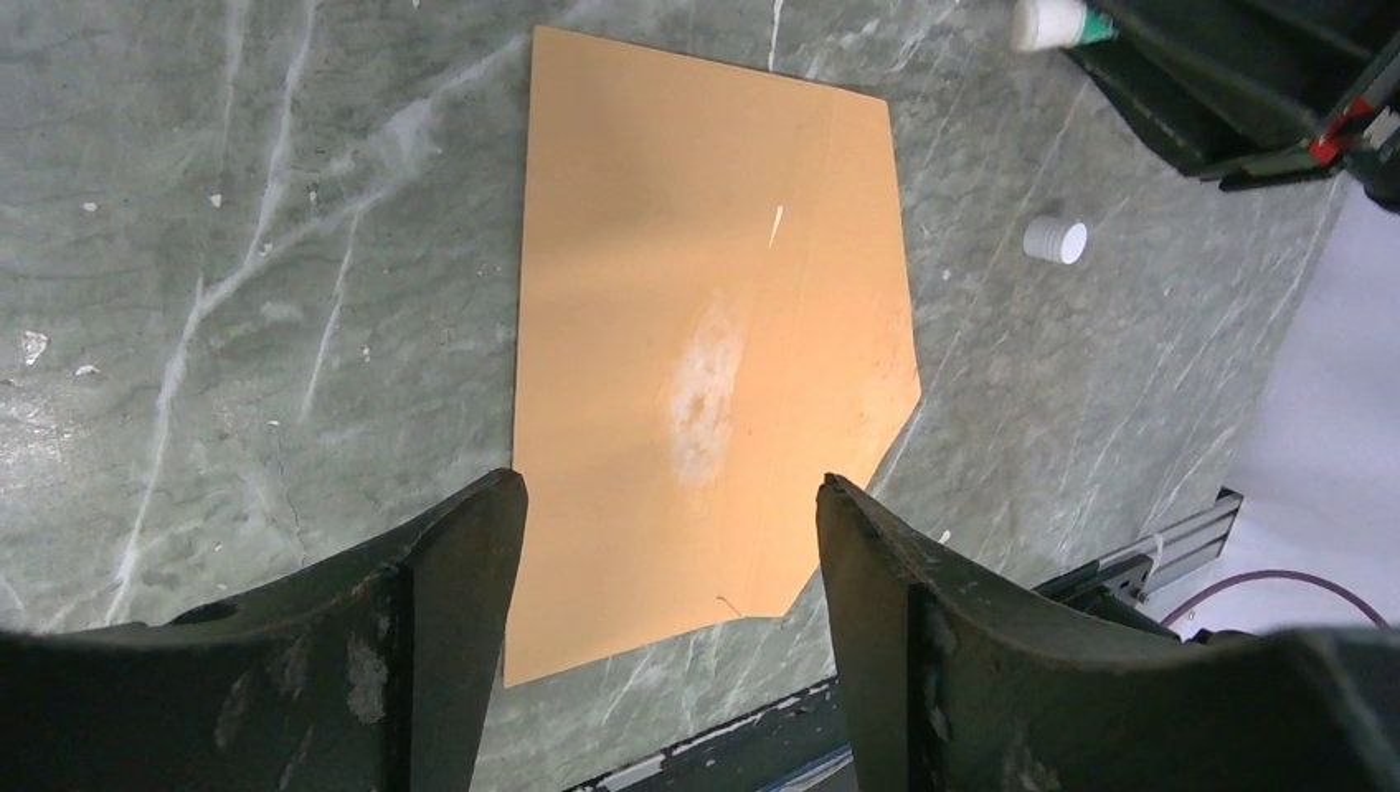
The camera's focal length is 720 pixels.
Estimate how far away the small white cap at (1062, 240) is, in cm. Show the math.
True span ≈ 2.8 cm
Edge pixels: (1024, 234), (1086, 245)
Apparent span = √((1086 − 1024)² + (245 − 234)²) = 63 px
Depth = focal length × true span / apparent span = 720 × 2.8 / 63 = 32.0 cm
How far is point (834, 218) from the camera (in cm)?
26.0
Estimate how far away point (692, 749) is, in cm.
34.6
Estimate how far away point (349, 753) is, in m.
0.074
